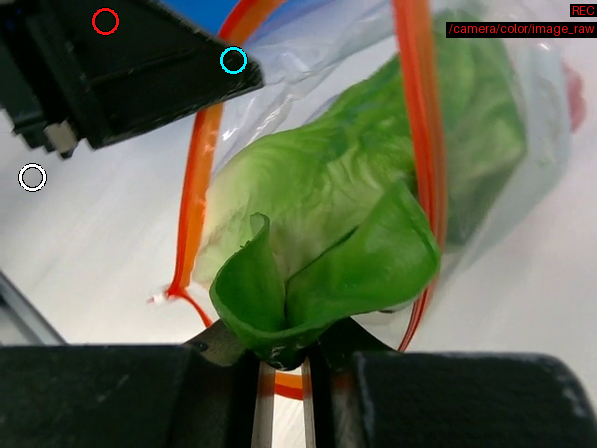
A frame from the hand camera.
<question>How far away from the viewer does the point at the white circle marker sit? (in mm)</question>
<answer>438</answer>
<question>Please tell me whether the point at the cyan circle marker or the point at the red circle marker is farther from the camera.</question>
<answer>point at the cyan circle marker</answer>
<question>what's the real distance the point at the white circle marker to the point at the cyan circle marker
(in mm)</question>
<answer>396</answer>
